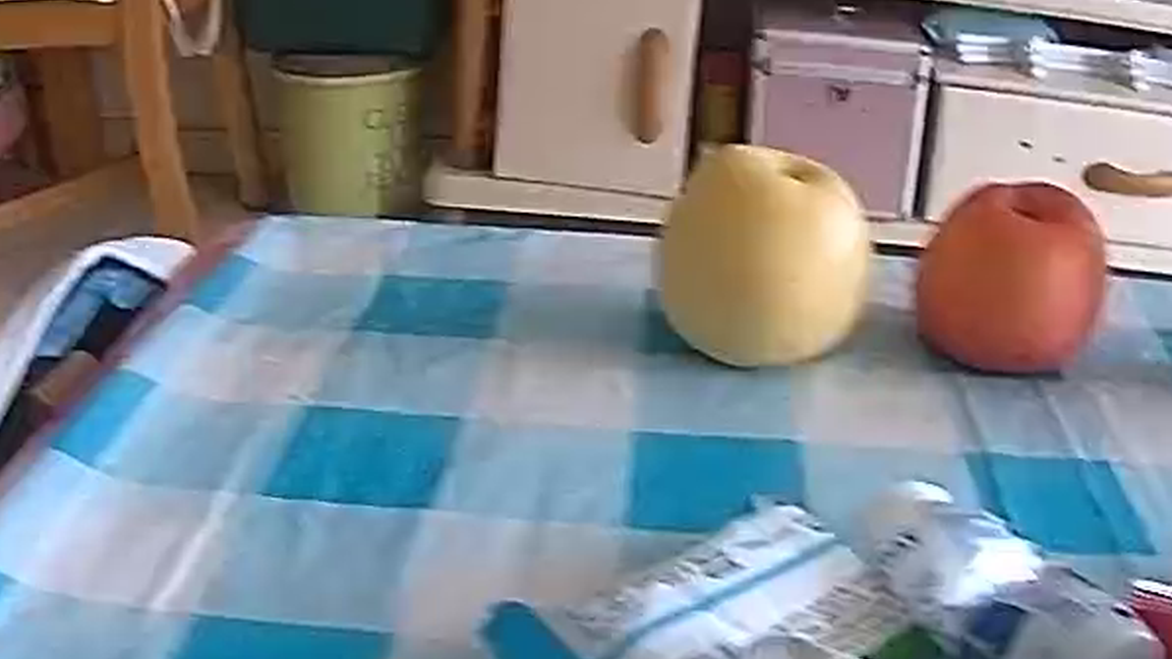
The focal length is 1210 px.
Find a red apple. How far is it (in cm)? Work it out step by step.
Location: (1013, 278)
Endpoints: (1010, 181), (1010, 376)
Size in pixels = 376 − 181 = 195 px
Physical size ≈ 7.5 cm
Depth = focal length × physical size / size in pixels = 1210 × 7.5 / 195 = 46.5 cm
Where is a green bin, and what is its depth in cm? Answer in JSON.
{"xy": [345, 130], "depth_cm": 158.6}
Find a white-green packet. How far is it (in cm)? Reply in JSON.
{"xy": [659, 652], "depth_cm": 26.4}
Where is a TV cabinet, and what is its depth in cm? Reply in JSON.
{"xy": [1053, 61], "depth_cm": 145.9}
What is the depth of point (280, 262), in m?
0.506
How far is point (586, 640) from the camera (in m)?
0.269
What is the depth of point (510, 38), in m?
1.472
